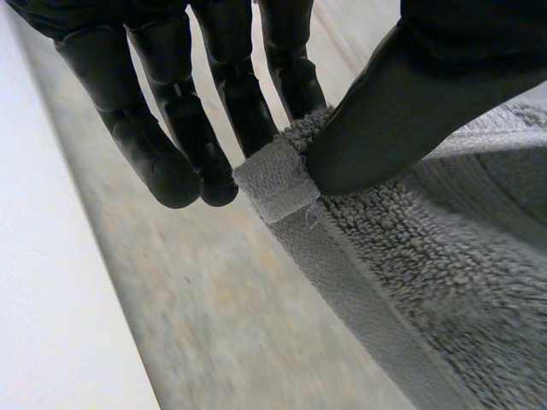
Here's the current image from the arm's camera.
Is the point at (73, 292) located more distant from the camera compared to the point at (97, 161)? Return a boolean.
false
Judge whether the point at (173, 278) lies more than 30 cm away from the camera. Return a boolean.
true
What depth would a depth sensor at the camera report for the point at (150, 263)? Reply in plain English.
That's 59.2 cm.
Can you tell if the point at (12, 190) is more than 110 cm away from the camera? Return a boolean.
false
